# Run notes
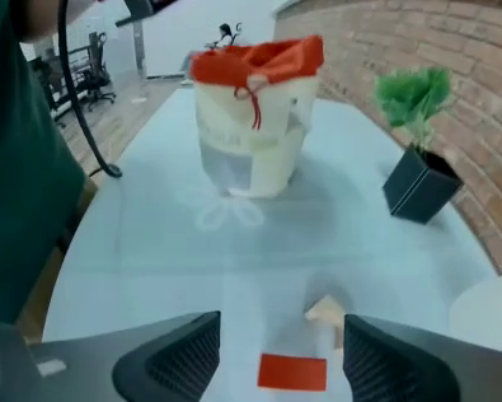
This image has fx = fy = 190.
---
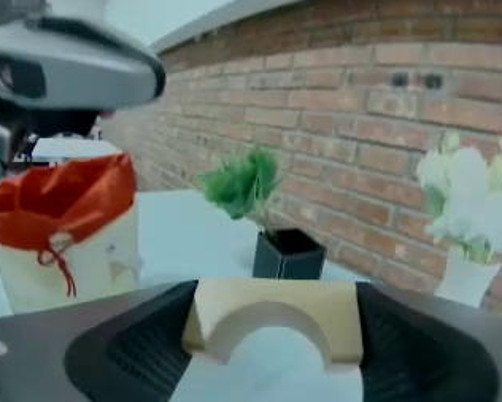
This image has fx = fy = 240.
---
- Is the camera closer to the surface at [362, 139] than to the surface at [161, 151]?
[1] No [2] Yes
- 2
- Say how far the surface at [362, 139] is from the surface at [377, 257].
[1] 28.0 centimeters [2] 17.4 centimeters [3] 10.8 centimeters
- 1
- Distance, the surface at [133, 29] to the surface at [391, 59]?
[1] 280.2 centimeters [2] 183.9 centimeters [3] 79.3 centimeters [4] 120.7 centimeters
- 2
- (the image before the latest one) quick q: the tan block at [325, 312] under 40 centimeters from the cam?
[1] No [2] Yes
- 2
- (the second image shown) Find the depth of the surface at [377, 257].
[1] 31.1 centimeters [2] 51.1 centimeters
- 2
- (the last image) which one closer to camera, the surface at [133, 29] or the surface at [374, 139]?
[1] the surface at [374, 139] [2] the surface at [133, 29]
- 1
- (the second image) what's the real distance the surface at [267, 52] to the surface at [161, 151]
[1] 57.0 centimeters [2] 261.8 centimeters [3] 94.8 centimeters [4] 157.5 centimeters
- 3
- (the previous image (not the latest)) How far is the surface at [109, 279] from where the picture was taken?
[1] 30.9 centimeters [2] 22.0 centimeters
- 2
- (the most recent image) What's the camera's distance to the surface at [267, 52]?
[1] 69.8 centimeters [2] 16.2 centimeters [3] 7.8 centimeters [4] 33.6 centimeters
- 1
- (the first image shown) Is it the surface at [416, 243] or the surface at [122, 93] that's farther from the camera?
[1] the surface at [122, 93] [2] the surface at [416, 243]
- 1
